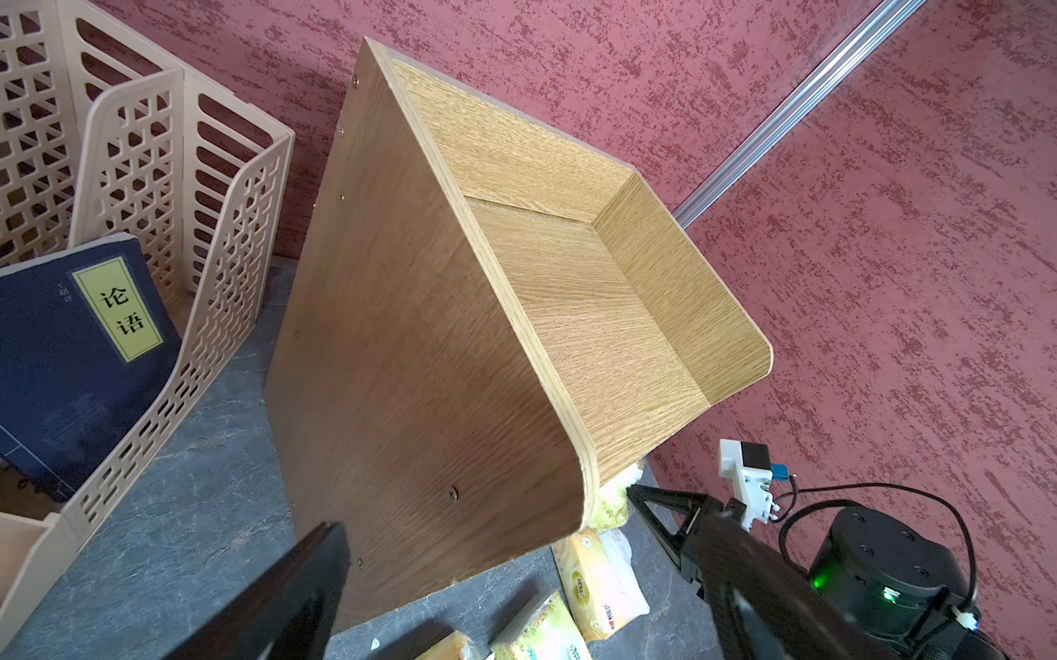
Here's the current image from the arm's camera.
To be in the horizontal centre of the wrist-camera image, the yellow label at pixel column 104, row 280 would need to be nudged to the right.
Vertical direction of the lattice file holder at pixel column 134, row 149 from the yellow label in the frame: up
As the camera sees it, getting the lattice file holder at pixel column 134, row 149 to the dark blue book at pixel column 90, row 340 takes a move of 5.0 cm left, 13.7 cm down and 1.4 cm forward.
